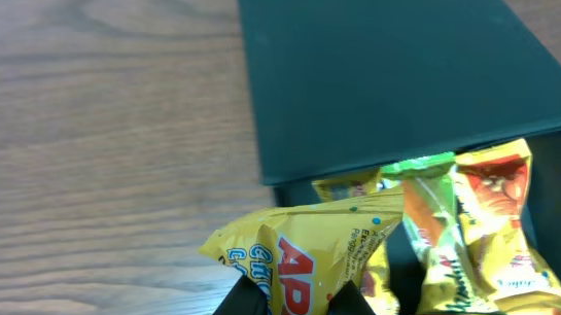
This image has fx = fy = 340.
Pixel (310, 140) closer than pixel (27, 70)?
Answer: yes
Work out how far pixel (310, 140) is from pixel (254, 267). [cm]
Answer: Straight line: 13.2 cm.
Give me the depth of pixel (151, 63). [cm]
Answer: Maybe 28.9 cm.
